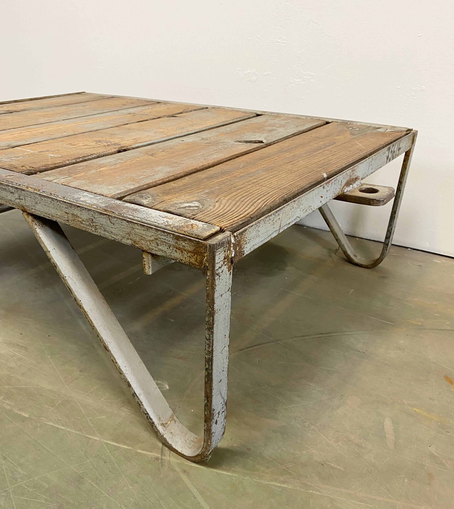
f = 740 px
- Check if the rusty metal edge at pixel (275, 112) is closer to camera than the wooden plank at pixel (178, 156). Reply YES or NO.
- NO.
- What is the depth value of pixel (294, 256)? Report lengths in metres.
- 2.16 m.
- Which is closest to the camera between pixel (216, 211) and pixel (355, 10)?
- Pixel (216, 211).
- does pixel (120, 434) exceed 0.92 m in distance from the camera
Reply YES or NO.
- YES.
